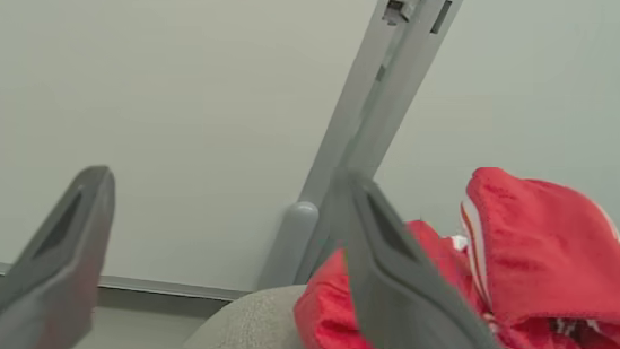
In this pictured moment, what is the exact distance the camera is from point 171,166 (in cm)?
59.9

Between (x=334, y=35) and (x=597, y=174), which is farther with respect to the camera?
(x=597, y=174)

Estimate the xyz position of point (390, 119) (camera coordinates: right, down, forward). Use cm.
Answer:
(8.5, -6.0, 63.0)

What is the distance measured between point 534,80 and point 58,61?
0.502 m

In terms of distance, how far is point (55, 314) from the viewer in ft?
0.258

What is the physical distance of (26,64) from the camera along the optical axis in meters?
0.496

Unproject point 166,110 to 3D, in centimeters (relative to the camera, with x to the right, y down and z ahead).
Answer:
(-14.8, -6.6, 56.0)

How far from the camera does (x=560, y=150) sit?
70.7 cm

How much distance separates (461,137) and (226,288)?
13.39 inches

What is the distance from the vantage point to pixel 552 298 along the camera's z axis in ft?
0.844

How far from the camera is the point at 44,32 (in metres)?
0.483

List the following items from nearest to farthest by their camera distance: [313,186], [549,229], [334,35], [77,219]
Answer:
[77,219] → [549,229] → [334,35] → [313,186]

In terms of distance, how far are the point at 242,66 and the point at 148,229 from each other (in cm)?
23.2

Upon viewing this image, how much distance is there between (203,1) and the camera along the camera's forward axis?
50.7 cm

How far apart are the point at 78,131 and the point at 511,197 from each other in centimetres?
41.8

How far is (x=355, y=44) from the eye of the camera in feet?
1.880

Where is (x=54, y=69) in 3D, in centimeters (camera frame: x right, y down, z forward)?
(-24.9, -10.2, 50.6)

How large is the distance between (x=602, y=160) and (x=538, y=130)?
0.106m

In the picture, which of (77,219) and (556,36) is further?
(556,36)

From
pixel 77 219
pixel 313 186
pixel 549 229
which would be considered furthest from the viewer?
pixel 313 186

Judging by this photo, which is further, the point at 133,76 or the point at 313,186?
the point at 313,186

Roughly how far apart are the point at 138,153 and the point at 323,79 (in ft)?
0.697

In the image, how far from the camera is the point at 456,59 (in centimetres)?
60.7
